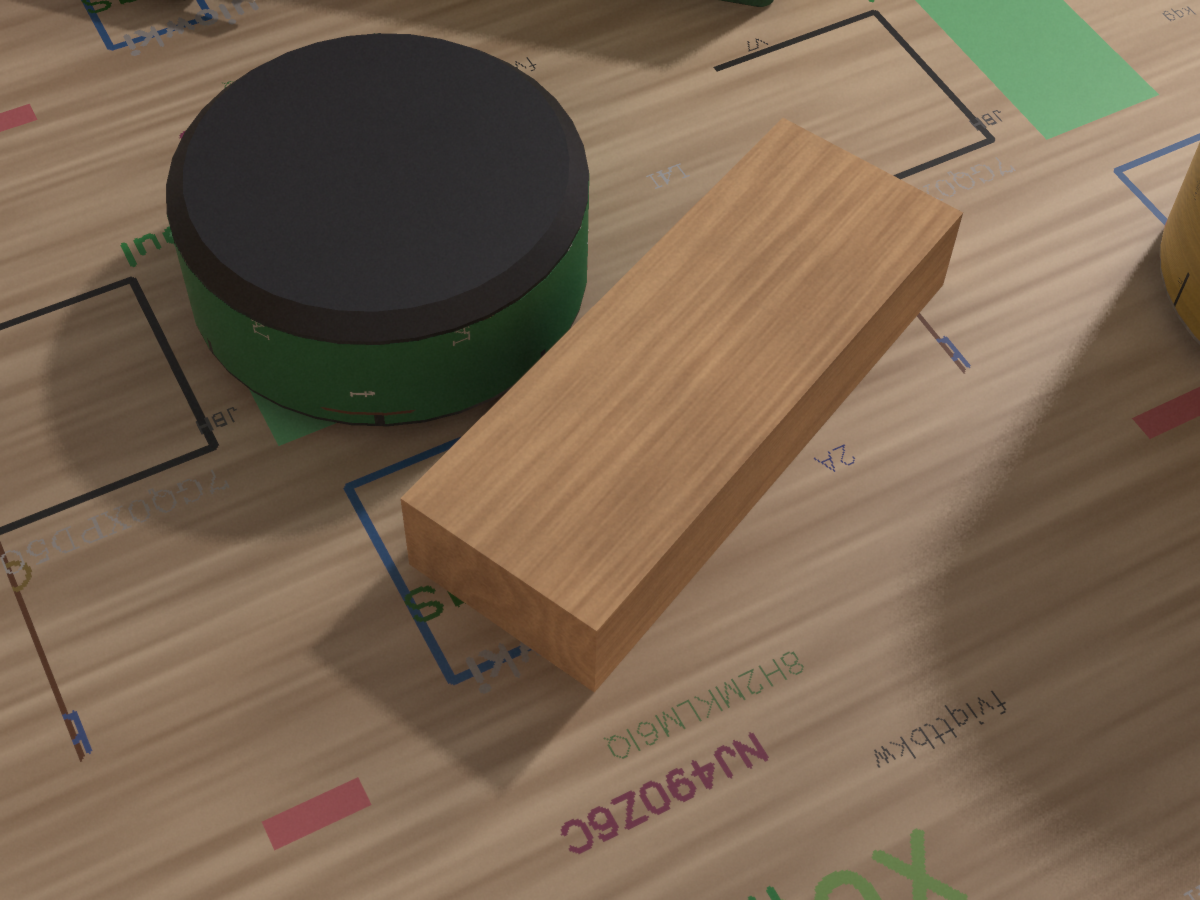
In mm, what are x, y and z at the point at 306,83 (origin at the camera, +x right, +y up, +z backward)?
(-61, 76, -360)

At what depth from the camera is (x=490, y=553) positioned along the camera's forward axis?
30.9cm

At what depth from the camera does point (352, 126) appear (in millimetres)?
353

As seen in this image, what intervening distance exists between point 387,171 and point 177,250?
4.4 cm

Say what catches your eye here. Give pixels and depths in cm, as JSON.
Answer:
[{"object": "can", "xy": [381, 227], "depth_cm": 33.7}]

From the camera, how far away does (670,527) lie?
0.313 meters

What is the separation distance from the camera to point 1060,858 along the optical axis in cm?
30.2

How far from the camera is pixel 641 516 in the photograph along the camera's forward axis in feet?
1.030

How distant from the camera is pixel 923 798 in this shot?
30.8 cm

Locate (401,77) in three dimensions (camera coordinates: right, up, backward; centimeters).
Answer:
(-4.1, 7.8, -36.1)

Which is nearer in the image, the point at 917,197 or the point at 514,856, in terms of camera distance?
the point at 514,856

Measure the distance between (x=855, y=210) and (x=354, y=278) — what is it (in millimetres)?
105

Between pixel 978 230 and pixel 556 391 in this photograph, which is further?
pixel 978 230

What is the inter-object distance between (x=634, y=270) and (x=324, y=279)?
0.204 feet

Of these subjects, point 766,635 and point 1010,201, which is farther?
point 1010,201

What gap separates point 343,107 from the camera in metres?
0.356

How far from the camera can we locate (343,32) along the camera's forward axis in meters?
0.420

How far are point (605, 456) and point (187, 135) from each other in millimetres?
112
